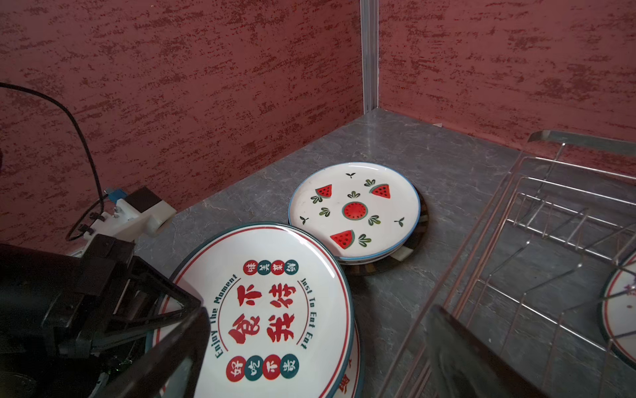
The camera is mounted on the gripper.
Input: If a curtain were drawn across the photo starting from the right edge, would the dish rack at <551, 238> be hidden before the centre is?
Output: yes
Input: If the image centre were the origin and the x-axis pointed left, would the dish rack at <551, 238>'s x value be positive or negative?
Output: negative
